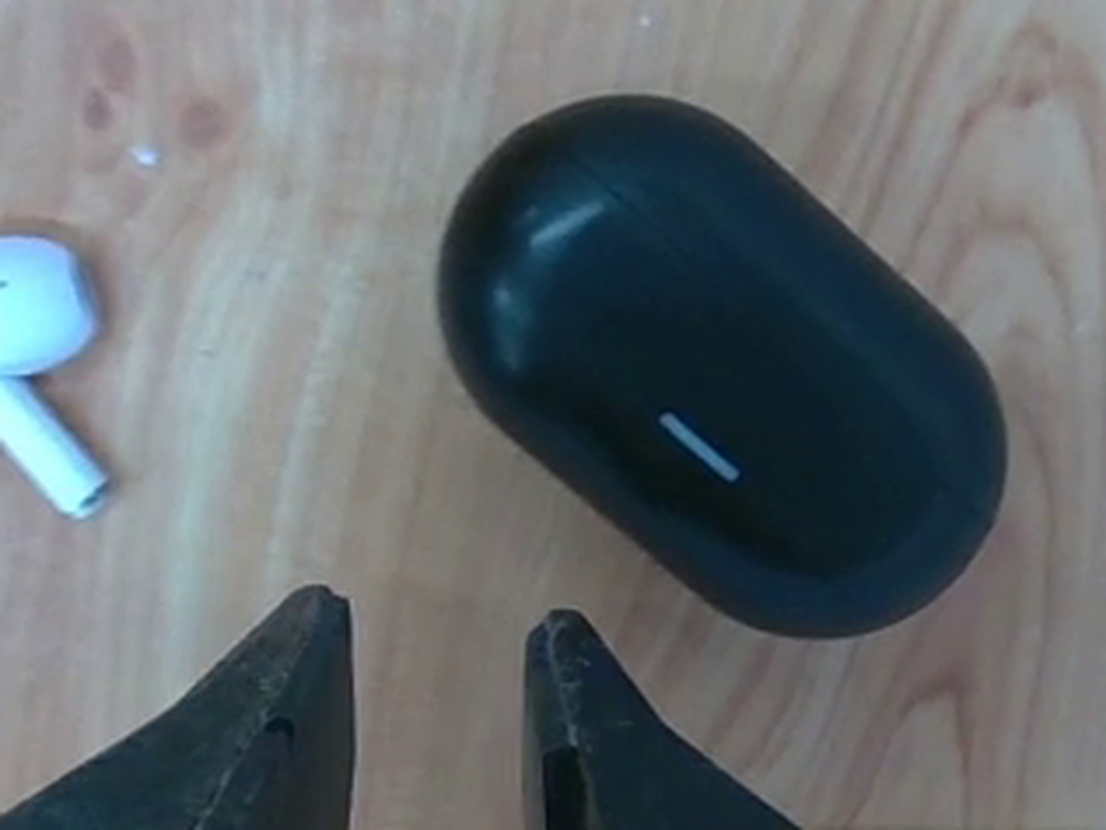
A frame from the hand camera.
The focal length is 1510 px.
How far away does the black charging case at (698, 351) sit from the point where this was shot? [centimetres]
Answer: Around 14.9 centimetres
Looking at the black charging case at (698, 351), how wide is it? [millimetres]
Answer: Around 37 millimetres
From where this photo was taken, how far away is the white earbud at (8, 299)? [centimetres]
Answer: Around 15.8 centimetres
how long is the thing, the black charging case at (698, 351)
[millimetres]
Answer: Around 64 millimetres
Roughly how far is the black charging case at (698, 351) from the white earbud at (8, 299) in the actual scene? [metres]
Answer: Around 0.072 metres
